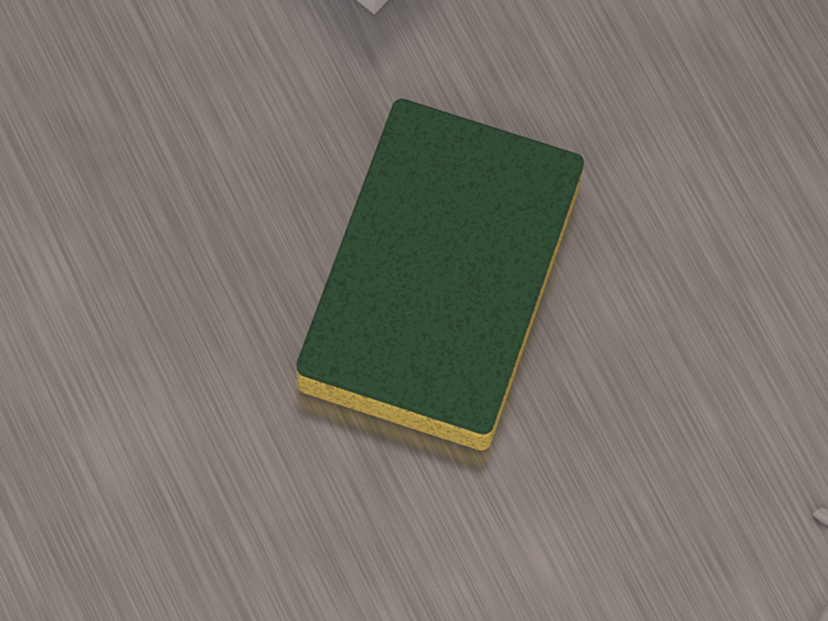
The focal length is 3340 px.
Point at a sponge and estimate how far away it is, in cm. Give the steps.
Location: (440, 274)
Edge pixels: (387, 420), (489, 126)
Apparent span = sqrt((489 - 387)^2 + (420 - 126)^2) = 311 px
Real span: about 11.7 cm
Depth = focal length * real span / apparent span = 3340 * 11.7 / 311 = 125.7 cm
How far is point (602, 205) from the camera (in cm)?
125.7
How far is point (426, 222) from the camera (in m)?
1.226
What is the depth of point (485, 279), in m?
1.219
